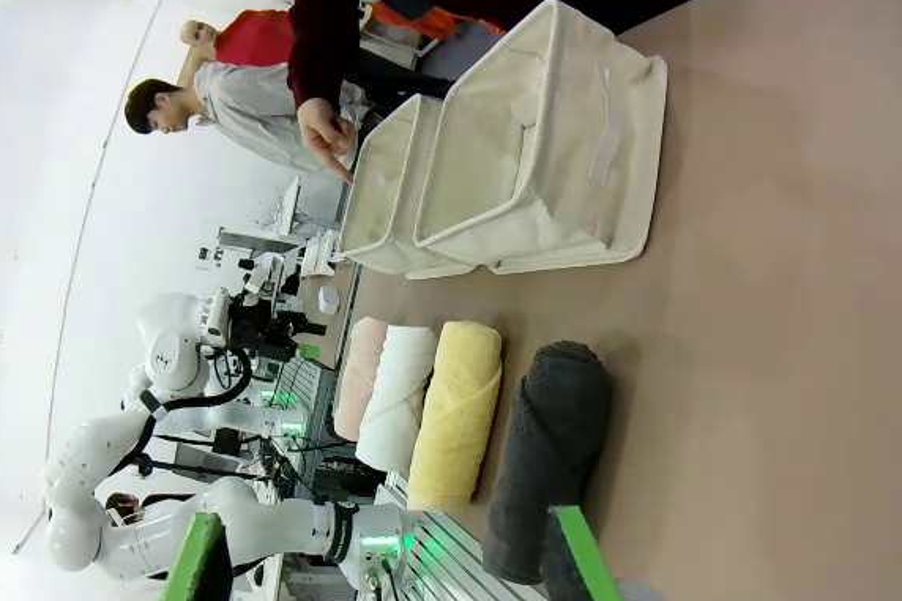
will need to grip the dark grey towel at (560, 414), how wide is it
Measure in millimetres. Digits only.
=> 80
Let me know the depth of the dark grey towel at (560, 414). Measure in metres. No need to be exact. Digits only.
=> 0.46
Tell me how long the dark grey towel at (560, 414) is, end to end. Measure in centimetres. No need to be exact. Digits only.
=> 21
